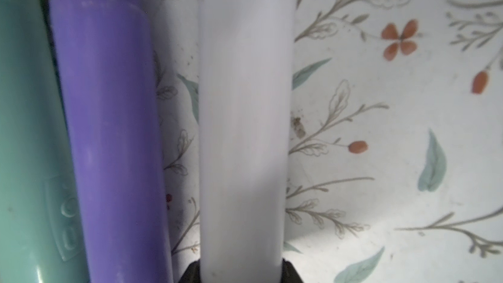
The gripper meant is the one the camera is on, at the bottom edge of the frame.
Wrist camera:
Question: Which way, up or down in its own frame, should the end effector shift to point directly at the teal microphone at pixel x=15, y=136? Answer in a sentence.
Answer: In the tool frame, pointing straight at the teal microphone at pixel x=15, y=136 requires the gripper to move up.

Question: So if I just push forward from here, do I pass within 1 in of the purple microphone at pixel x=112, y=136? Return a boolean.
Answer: false

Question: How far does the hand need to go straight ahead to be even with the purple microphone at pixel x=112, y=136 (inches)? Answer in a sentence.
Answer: The purple microphone at pixel x=112, y=136 lies ahead of the gripper tips, along the gripper axis, by 0.3 in.

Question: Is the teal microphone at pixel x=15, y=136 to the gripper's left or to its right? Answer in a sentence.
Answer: Horizontally, the teal microphone at pixel x=15, y=136 is offset from the gripper to the left.

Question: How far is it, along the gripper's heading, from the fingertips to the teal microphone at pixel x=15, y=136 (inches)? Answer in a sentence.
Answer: The remaining forward travel before the fingers are even with the teal microphone at pixel x=15, y=136 is 0.5 in.

